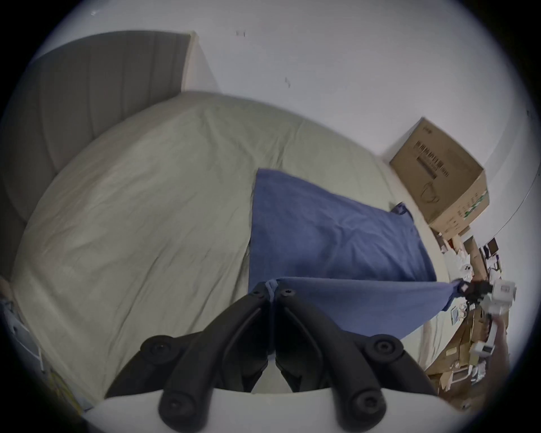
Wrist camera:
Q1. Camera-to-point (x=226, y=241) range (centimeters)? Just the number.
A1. 21.6

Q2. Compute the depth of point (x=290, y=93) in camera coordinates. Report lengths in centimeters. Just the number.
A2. 71.7

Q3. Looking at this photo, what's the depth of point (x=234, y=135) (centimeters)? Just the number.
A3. 40.4

